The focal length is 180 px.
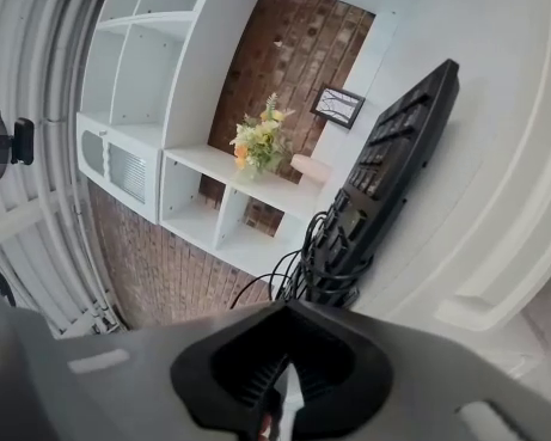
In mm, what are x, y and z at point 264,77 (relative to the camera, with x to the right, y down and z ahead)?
(-49, -549, 579)

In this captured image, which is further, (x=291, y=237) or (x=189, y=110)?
(x=291, y=237)

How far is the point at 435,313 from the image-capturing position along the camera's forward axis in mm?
87

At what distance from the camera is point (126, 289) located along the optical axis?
1751mm

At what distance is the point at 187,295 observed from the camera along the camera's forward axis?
135.2 centimetres

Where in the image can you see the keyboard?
(395, 163)

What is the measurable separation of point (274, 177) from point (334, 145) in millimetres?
233

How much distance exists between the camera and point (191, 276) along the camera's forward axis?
1209 millimetres

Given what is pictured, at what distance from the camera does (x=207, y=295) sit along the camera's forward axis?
1264 mm

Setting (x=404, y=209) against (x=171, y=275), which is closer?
(x=404, y=209)

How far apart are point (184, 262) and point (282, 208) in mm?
994

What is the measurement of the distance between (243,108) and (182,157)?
0.34 meters

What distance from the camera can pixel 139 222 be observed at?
1129 mm

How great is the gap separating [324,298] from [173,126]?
1.949ft

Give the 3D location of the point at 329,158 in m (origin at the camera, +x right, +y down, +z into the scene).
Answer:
(0.182, -0.212, 0.577)

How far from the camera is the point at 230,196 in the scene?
507mm

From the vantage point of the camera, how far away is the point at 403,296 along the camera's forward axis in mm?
91

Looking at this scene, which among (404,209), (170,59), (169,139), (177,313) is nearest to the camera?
(404,209)
